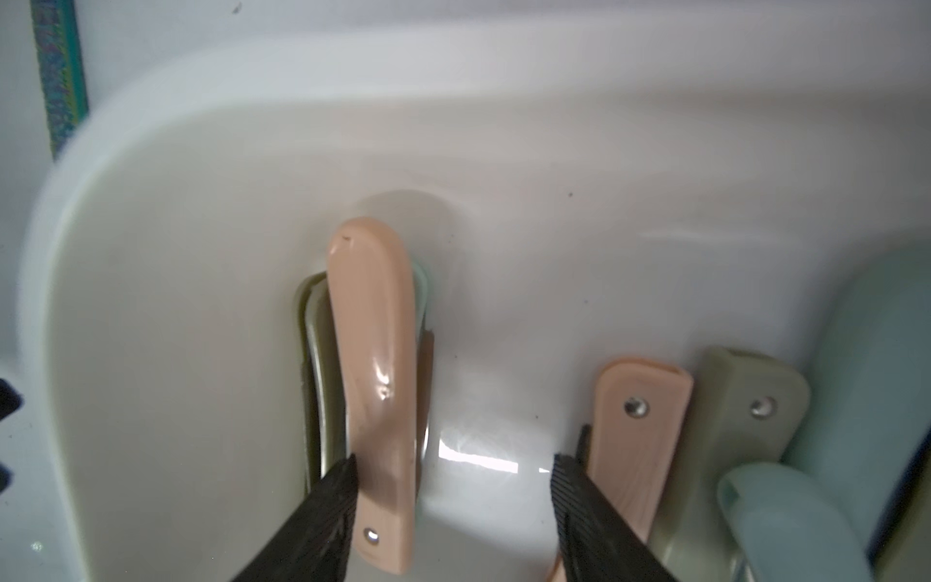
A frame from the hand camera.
how much do i slide the jaws over and up or down so they're lined up on the white rounded plastic storage box located at (638, 180) Answer: 1.9 in to the right, 2.9 in up.
Compute the depth of the white rounded plastic storage box located at (638, 180) in camera coordinates. Answer: Approx. 3.3 in.
